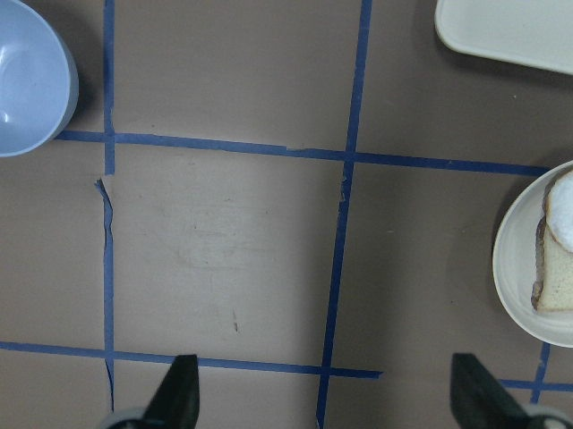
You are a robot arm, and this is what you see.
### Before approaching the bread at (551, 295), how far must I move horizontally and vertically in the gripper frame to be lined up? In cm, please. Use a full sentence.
The in-plane displacement from the gripper axis to the bread at (551, 295) amounts to 25.6 cm to the right and 5.4 cm down.

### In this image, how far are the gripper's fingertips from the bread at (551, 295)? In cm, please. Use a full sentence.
The bread at (551, 295) sits 37.1 cm from the gripper's fingertips.

